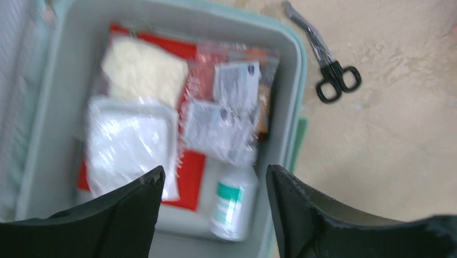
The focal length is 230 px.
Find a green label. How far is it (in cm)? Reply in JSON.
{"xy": [230, 193], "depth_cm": 24.1}
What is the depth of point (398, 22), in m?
0.311
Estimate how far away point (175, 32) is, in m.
0.263
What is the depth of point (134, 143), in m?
0.236
